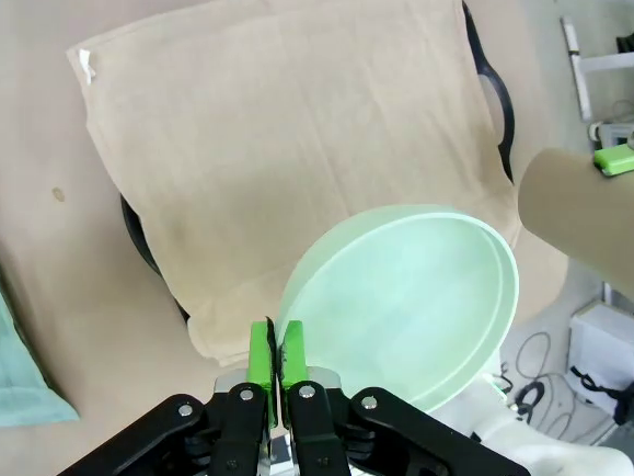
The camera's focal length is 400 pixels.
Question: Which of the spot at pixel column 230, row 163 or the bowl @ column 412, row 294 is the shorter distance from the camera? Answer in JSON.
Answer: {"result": "bowl @ column 412, row 294"}

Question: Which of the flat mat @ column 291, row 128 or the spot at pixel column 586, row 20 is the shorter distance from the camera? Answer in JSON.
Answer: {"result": "flat mat @ column 291, row 128"}

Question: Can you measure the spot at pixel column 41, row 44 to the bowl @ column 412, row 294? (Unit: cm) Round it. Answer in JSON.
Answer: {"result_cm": 41}

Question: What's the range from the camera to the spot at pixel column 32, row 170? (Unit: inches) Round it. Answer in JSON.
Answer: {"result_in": 13}

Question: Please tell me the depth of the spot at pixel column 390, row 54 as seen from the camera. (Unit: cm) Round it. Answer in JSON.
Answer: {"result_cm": 39}

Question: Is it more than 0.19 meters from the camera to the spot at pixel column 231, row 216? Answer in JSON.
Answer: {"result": true}

